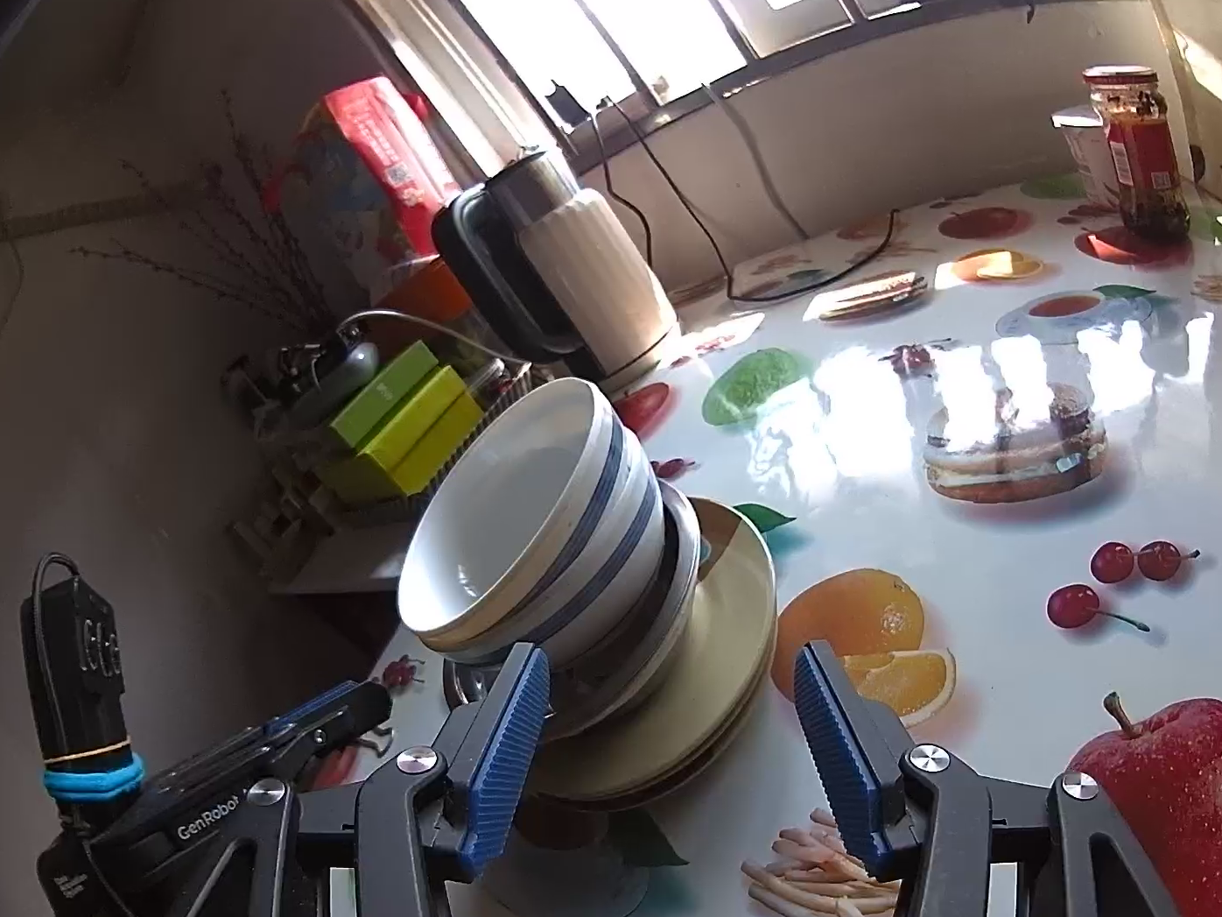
> Does the bowl at [544, 528] measure wider than 150 millimetres across?
no
> From where this photo was taken, how far away is the kettle at [558, 279]? (Unit: mm) No need to be exact. Say it as you would aloud.
four hundred thirty-five millimetres
> How far does the camera sit from the bowl at [544, 528]? (Unit: mm) No need to be exact. Say it as you would aloud.
one hundred forty-four millimetres
> How far are the bowl at [544, 528] and the kettle at [558, 279] from each other? (Unit: mm) No need to be exact. Say it as you would aloud.
three hundred sixty-four millimetres
